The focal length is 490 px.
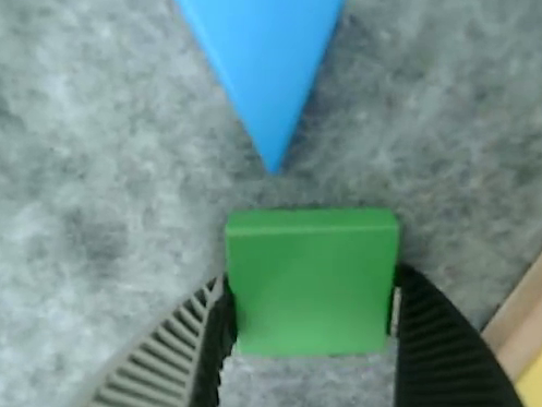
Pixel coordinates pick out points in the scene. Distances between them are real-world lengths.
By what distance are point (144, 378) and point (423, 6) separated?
3.47 inches

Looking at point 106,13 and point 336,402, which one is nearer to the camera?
point 106,13

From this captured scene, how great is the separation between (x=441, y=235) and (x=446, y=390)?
49 millimetres

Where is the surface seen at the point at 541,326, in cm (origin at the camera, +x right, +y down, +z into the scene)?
(6.7, 3.1, 12.1)

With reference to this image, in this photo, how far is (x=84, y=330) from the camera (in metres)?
0.14

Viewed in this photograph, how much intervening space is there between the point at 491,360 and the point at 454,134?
4.9cm

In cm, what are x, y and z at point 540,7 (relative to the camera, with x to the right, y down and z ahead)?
(5.3, -3.8, 9.7)

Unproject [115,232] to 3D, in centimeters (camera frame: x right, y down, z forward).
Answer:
(-3.8, 0.7, 12.4)

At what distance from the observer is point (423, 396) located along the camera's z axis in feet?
0.26

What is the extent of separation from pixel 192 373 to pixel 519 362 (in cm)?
8.6

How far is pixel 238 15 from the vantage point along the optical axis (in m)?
0.09

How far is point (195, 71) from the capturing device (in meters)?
0.10

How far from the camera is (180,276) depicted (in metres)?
0.13

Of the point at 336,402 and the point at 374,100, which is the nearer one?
the point at 374,100

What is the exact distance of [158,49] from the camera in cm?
10.1

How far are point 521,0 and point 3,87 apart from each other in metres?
0.11

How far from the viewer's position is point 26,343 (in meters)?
0.14

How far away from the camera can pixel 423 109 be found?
10.7 centimetres

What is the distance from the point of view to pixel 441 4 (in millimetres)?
98

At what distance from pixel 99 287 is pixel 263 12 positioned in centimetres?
8.2
